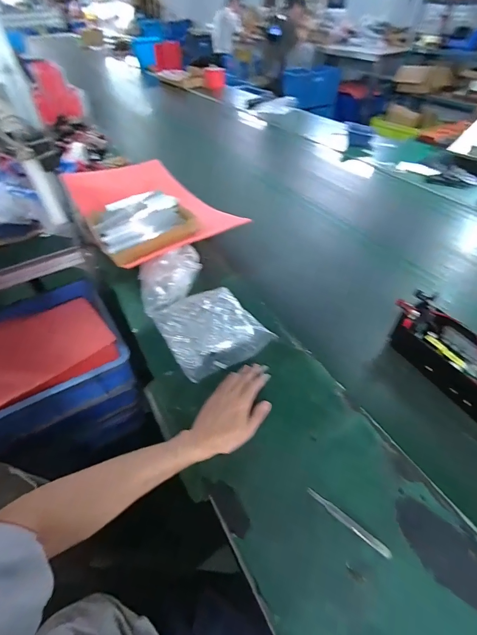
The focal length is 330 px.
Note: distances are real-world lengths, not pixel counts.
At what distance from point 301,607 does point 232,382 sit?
1.002 ft

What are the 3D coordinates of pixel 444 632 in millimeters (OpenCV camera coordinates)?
(227, 346, 362)

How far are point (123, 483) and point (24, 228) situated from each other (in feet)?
3.17

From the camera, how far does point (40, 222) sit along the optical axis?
1050 mm

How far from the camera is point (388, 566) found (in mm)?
408

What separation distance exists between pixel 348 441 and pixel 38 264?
37.77 inches

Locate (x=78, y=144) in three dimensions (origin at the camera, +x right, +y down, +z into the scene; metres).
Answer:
(-0.691, -0.748, 1.426)

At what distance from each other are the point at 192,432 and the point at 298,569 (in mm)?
224

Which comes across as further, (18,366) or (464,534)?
(18,366)

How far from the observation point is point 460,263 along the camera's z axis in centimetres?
113.2

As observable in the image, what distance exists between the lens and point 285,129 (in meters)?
2.01

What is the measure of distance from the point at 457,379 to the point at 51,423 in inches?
34.72

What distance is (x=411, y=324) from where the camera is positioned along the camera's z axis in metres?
0.64

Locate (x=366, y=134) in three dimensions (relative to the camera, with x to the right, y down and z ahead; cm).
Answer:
(58.0, -83.5, 150.0)

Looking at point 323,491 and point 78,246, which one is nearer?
point 323,491

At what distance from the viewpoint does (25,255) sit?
103.1 cm

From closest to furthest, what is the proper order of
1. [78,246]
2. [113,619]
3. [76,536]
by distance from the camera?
[76,536] < [113,619] < [78,246]

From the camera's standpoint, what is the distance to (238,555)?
16.76 inches

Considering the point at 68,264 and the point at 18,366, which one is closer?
the point at 18,366

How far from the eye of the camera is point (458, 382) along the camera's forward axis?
0.58 metres

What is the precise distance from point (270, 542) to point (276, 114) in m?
2.16

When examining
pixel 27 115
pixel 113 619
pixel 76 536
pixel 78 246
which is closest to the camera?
pixel 76 536

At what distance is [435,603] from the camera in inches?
14.92
